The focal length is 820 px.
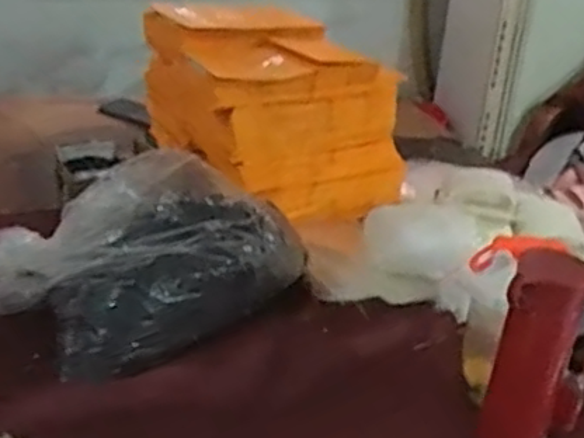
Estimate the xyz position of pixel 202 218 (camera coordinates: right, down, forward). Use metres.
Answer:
(-0.101, -0.001, 0.918)

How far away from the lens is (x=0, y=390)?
2.773ft

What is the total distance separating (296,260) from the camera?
1013 mm

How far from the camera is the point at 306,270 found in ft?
3.49

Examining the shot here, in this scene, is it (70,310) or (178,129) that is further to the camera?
(178,129)

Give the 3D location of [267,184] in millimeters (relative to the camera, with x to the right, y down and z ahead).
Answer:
(-35, -49, 1163)

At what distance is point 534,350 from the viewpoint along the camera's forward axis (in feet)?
2.45

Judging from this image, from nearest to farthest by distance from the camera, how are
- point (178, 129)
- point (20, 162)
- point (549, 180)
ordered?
point (20, 162)
point (178, 129)
point (549, 180)

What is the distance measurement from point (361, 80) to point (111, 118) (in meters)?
0.53

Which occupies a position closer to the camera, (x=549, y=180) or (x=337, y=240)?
(x=337, y=240)

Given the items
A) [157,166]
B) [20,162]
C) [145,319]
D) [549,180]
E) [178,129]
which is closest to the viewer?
[145,319]

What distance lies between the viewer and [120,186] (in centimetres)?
88.4

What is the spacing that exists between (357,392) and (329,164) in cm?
38.7

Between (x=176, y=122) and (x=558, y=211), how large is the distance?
64.9cm

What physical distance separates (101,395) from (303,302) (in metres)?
0.30

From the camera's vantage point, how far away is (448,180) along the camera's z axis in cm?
125.4

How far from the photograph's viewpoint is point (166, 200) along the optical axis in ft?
3.06

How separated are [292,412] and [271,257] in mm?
174

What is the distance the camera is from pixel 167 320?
2.800ft

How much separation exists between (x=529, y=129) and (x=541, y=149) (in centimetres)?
7.4

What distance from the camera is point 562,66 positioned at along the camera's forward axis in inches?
79.95

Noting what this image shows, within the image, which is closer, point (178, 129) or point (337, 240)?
point (337, 240)

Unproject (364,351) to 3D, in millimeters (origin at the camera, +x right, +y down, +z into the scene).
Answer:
(83, 153, 944)
